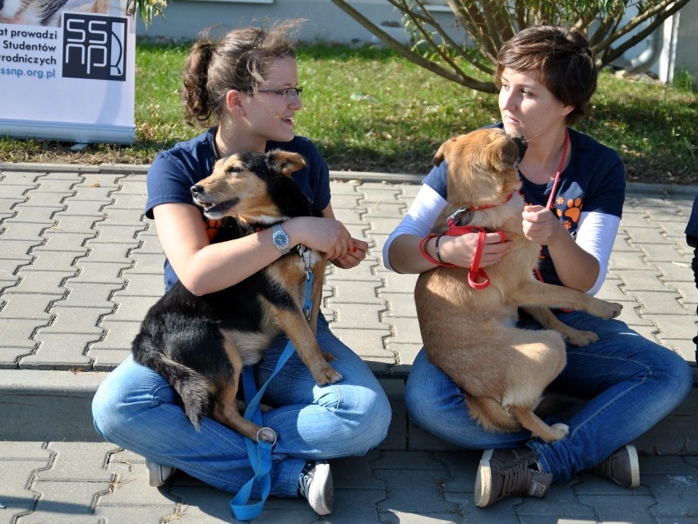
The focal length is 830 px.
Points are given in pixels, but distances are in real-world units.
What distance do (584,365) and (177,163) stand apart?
2.06m

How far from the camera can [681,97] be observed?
424 inches

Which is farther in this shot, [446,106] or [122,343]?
[446,106]

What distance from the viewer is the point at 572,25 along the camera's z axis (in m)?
9.29

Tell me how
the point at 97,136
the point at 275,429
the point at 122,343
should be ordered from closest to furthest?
the point at 275,429, the point at 122,343, the point at 97,136

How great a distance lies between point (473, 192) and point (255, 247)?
103 cm

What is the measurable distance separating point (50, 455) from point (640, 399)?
8.62 ft

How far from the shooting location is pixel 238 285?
12.0 feet

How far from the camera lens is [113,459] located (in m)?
3.77

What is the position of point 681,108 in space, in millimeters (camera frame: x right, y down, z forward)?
(4059, -1874, 10123)

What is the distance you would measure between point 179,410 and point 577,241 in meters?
1.95

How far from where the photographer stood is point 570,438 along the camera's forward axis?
140 inches

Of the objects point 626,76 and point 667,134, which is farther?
point 626,76

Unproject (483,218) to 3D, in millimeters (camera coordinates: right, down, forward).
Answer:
(611, -199, 3785)

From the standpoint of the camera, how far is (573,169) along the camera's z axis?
3.92 meters

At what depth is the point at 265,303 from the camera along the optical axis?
3.64 m

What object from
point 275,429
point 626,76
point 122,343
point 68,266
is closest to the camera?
point 275,429

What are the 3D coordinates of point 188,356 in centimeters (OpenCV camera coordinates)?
(-67, 39, 346)

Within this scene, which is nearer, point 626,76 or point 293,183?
point 293,183

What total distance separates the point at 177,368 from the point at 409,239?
1.20 m

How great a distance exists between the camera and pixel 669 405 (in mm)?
3617

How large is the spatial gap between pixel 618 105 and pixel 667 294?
523 centimetres

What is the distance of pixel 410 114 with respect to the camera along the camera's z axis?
955 centimetres
